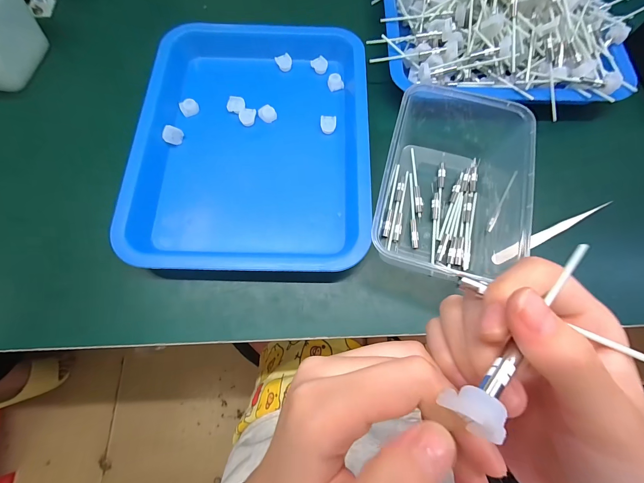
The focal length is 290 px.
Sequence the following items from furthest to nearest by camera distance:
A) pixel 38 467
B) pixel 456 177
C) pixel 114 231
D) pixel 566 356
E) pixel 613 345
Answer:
1. pixel 38 467
2. pixel 456 177
3. pixel 114 231
4. pixel 613 345
5. pixel 566 356

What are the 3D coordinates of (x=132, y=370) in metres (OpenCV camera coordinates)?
(-0.601, 0.410, 0.913)

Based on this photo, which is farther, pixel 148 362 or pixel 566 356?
pixel 148 362

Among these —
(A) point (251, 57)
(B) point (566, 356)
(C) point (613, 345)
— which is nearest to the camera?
(B) point (566, 356)

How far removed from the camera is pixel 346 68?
336 mm

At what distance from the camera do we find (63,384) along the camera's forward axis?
2.887 feet

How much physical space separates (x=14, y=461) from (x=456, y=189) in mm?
1299

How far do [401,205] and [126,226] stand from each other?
0.25 m

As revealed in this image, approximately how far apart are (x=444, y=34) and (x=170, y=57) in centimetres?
28.8

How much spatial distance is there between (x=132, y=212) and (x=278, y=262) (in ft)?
0.45

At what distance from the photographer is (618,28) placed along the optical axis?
0.31m

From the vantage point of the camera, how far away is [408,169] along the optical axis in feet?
0.98

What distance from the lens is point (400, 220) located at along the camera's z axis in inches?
11.01

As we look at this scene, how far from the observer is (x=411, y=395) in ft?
0.33

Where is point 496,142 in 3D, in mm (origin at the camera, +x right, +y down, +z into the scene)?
(187, -106, 311)

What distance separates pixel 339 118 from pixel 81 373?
1122 millimetres

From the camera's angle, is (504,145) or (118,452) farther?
(118,452)

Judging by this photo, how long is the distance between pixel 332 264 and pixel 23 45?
0.43 meters

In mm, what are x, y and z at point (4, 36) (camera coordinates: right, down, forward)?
(-333, -216, 308)

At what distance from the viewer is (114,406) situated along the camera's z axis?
0.87 m

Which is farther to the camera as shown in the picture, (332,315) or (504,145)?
(504,145)

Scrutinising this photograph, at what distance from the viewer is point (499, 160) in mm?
299

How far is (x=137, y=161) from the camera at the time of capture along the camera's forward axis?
273mm
